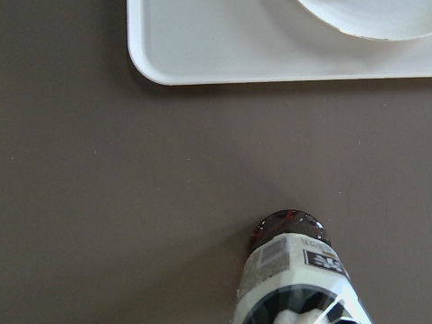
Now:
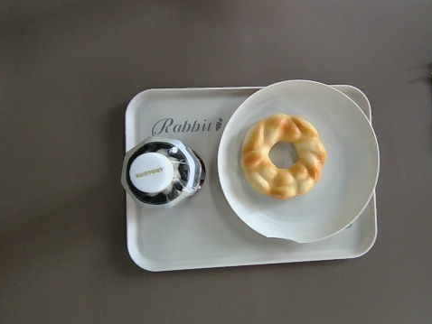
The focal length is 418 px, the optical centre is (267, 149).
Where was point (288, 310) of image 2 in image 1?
[366, 155]
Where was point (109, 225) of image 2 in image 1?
[105, 19]
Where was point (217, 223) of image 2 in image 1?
[260, 20]
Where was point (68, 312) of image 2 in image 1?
[48, 141]
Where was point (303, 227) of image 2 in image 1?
[394, 26]
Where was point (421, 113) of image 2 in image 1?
out of view
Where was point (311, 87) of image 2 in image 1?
out of view
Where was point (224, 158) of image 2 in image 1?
out of view
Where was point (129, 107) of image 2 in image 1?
out of view
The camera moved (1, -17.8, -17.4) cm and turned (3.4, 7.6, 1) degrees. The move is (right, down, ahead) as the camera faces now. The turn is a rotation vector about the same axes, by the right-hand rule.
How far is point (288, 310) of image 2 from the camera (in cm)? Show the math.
Same point in image 1: (366, 155)
Lens distortion: small
With the camera's turn undone = (366, 155) rotated by (-3.4, -7.6, -1) degrees = (309, 178)
Shift in y = 178 − 310 = -132 px
Pixels from centre = 178 − 149 = 29 px
Depth = (focal length × move down − pixels from centre × move ahead) ÷ shift = (418 × (-17.8) − 29 × (-17.4)) ÷ (-132) = (-7440.4 − (-504.6)) ÷ (-132) = -6935.8 ÷ (-132) = 52.5 cm
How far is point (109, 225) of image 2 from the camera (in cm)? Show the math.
Same point in image 1: (105, 19)
Lens distortion: small
With the camera's turn undone = (105, 19) rotated by (-3.4, -7.6, -1) degrees = (39, 42)
Shift in y = 42 − 225 = -183 px
Pixels from centre = 42 − 149 = -107 px
Depth = (focal length × move down − pixels from centre × move ahead) ÷ shift = (418 × (-17.8) − (-107) × (-17.4)) ÷ (-183) = (-7440.4 − 1861.8) ÷ (-183) = -9302.2 ÷ (-183) = 50.8 cm
